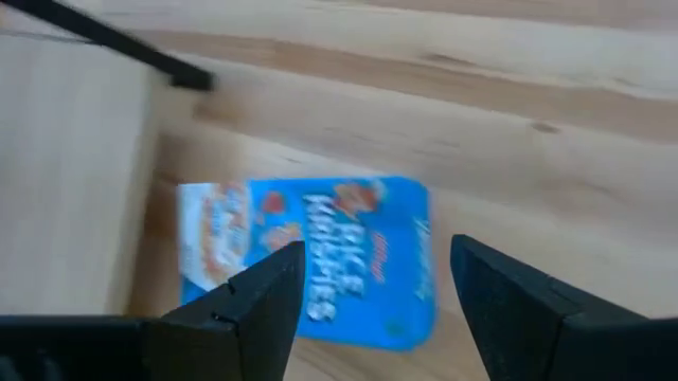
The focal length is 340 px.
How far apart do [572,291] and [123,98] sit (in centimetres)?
22.9

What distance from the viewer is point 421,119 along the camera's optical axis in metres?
0.183

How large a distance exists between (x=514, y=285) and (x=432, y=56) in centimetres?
14.3

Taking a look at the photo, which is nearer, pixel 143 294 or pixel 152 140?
pixel 152 140

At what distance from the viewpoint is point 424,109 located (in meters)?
0.182

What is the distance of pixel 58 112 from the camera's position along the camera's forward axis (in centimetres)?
21.9

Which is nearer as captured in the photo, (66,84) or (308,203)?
(308,203)

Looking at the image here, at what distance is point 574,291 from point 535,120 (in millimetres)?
119

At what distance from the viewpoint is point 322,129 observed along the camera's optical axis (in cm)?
20.3

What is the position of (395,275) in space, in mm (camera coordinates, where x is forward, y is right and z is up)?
(147, 21, -36)

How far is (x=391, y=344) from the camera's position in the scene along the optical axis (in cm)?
14.7

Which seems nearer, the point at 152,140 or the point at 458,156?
the point at 458,156

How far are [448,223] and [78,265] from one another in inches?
8.79

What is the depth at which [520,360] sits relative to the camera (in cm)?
6.9

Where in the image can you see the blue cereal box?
(311, 259)

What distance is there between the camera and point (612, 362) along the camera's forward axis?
48mm

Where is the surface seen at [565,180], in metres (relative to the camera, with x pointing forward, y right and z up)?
(0.159, 0.102, 0.005)

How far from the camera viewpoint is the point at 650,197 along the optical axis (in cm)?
14.7
